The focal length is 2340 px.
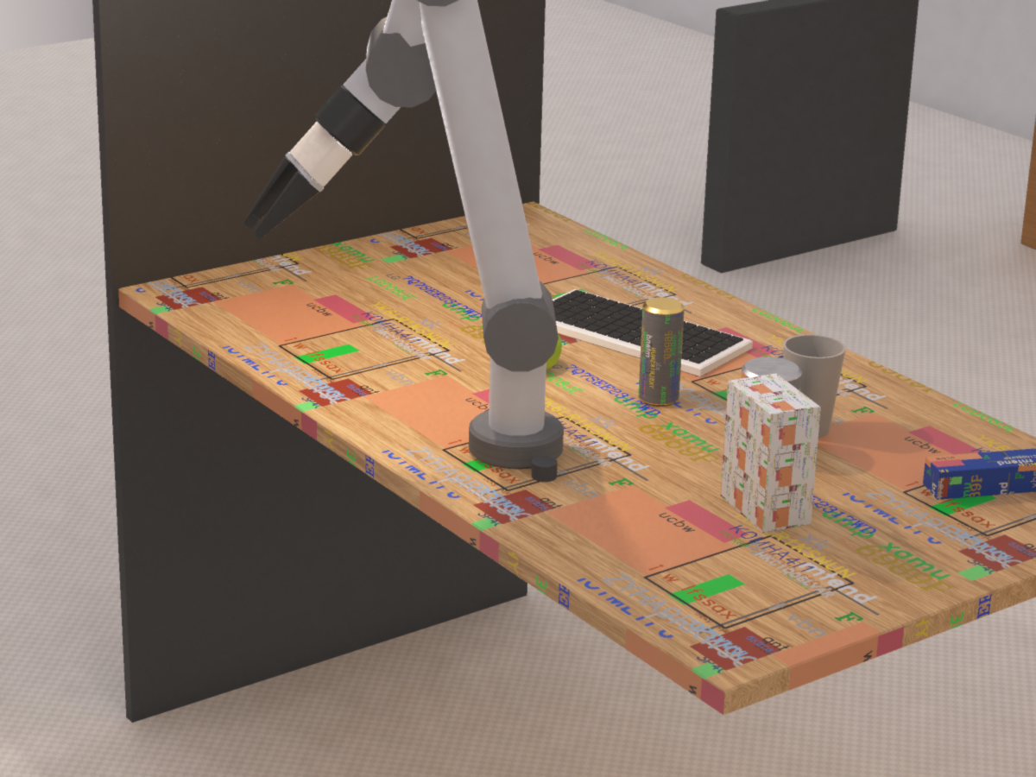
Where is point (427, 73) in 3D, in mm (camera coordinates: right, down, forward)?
(-104, -363, 2695)

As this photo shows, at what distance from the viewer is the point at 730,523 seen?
8.904 feet

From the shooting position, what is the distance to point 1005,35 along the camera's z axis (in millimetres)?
6578

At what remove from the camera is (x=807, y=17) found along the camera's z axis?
5419 millimetres

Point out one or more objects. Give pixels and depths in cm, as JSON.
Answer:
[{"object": "box", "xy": [770, 451], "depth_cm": 265.3}, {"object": "cap", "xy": [544, 469], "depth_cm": 279.6}]

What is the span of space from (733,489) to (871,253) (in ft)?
9.99

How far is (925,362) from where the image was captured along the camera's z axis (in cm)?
506.8

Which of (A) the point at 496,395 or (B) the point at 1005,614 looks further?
(B) the point at 1005,614

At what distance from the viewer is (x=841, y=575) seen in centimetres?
260.3

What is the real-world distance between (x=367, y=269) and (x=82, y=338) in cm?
176.9

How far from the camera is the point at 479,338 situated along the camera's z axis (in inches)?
126.59

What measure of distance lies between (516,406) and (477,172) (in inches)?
11.81

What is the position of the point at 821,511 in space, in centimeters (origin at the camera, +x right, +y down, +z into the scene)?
(35.7, 14.5, 274.9)

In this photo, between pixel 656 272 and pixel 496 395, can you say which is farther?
pixel 656 272

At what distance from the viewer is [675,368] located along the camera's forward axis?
300.0cm

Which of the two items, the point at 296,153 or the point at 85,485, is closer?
the point at 296,153

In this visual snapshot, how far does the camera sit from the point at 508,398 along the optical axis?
2822 millimetres

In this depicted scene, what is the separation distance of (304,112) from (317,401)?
61.1 cm
